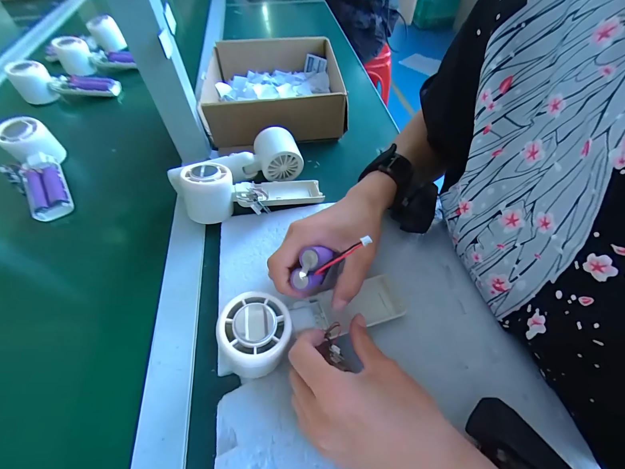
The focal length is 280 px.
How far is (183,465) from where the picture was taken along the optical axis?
220 mm

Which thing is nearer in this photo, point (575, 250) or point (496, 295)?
point (575, 250)

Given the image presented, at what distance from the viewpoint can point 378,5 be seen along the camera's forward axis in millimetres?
1153

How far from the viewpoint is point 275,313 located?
0.740ft

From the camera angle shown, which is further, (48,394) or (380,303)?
(48,394)

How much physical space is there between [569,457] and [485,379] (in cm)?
7.0

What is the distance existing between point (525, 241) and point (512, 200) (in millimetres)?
35

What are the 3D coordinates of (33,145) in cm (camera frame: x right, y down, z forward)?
(-38.7, -12.3, 39.4)

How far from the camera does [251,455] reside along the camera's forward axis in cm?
21.3

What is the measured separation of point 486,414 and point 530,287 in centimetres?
10.5

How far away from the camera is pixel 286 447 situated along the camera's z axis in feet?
0.711

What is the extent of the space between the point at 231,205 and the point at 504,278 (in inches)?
11.45

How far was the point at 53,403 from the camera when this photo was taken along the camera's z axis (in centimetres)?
49.9

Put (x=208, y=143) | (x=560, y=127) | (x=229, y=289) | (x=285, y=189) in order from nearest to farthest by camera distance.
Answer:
(x=560, y=127) → (x=229, y=289) → (x=285, y=189) → (x=208, y=143)

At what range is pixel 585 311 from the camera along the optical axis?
0.186 meters

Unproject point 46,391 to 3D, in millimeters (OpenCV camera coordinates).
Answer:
(-471, 278, 503)

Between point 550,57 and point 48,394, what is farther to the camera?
point 48,394

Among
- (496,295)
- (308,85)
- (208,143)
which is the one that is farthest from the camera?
(308,85)

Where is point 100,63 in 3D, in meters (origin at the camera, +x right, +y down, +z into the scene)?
(-0.442, -0.357, 0.593)

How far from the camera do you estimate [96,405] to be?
1.714 feet

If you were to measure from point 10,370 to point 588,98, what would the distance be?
82.5 cm

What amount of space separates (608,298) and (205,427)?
29.9 cm

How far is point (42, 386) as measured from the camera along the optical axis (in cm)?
50.4
